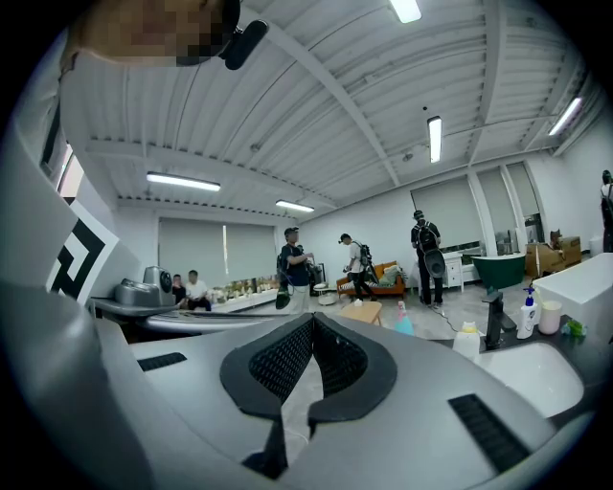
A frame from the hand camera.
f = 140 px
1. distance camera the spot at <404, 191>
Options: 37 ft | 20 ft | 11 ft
11 ft
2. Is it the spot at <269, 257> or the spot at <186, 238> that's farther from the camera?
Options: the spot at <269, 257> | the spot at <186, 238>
the spot at <269, 257>
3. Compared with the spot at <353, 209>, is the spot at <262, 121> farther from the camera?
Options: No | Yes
No
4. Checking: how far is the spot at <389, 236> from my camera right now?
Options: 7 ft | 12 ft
12 ft
